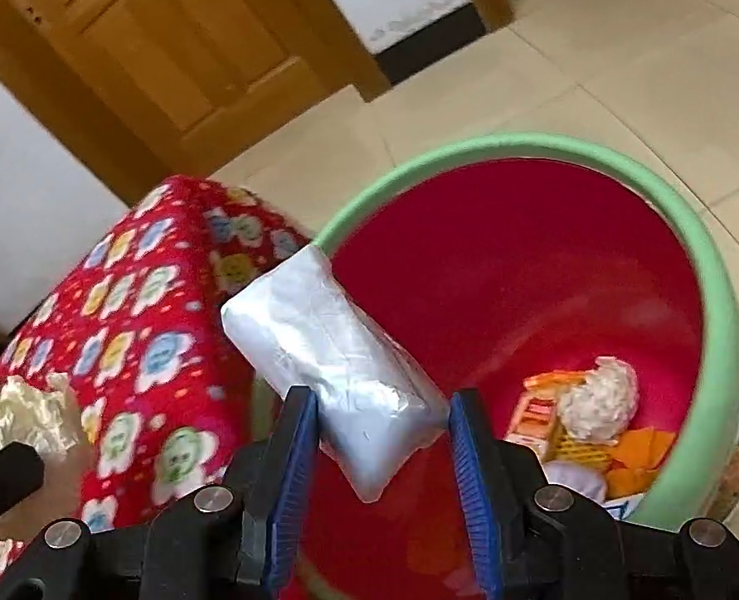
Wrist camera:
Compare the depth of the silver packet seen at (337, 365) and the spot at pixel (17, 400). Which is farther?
spot at pixel (17, 400)

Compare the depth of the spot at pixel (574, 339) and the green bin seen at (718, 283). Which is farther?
spot at pixel (574, 339)

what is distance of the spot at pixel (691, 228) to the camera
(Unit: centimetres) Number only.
15.9

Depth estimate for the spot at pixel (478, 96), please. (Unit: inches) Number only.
49.1

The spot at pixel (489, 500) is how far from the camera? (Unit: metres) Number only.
0.078

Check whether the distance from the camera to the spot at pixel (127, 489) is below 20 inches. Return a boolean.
True

